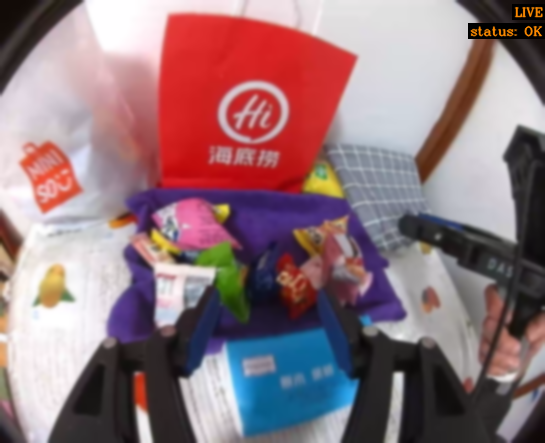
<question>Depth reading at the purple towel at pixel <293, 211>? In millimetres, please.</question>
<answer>Approx. 337 millimetres</answer>
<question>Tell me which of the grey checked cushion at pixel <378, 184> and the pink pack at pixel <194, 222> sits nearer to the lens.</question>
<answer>The pink pack</answer>
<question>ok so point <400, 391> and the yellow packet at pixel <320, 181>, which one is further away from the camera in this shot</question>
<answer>The yellow packet at pixel <320, 181></answer>
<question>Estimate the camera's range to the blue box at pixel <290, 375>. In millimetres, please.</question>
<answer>Approx. 141 millimetres</answer>
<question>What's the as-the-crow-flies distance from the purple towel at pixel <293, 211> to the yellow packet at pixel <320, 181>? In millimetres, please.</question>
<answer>Approx. 83 millimetres</answer>
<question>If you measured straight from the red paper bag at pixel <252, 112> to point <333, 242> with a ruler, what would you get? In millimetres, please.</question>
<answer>Approx. 174 millimetres</answer>
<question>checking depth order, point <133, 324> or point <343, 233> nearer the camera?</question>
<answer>Point <133, 324></answer>
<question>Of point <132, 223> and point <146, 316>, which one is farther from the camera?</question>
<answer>Point <132, 223></answer>
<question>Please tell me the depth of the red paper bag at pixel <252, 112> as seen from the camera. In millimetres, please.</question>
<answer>Approx. 214 millimetres</answer>
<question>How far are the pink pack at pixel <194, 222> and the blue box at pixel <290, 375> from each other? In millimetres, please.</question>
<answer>Approx. 172 millimetres</answer>
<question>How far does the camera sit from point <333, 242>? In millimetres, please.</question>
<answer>Approx. 216 millimetres</answer>
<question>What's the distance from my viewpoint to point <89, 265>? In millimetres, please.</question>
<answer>Approx. 196 millimetres</answer>
